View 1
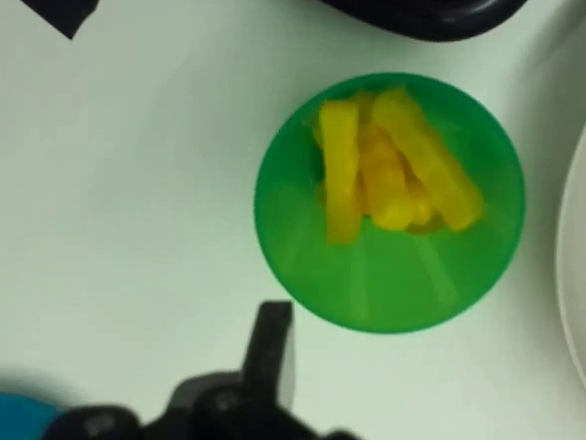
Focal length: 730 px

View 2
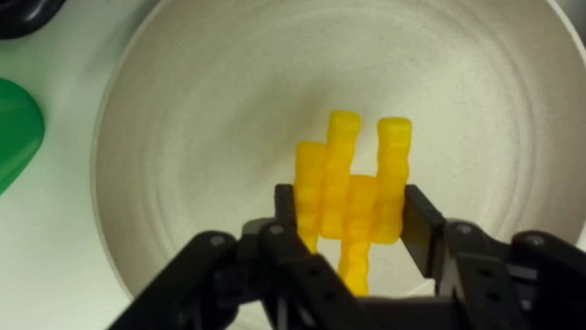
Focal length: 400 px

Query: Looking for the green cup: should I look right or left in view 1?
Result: right
